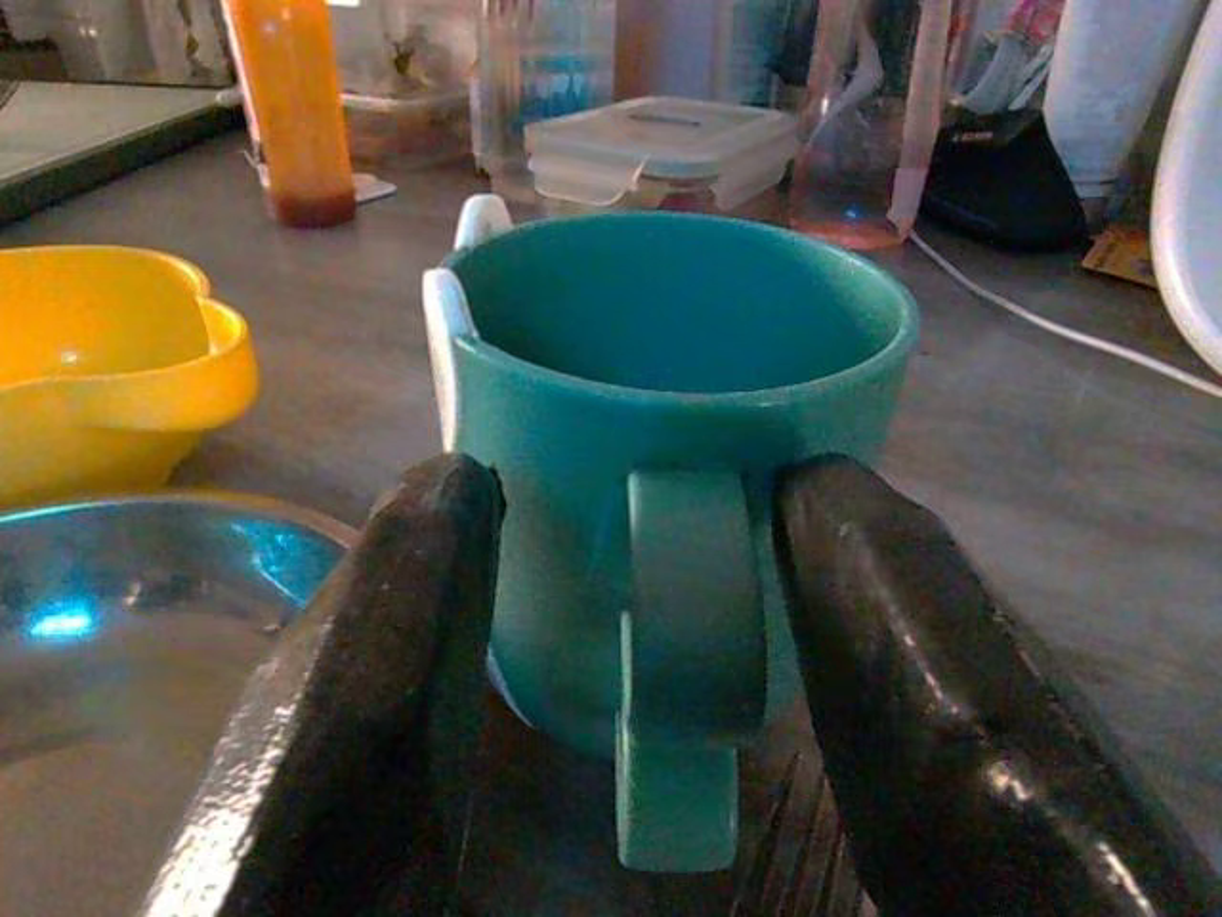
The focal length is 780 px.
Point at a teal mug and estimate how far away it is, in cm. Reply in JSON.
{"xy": [634, 363], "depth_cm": 18.4}
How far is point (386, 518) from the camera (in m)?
0.081
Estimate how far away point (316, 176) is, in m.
0.427
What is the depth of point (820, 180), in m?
0.428
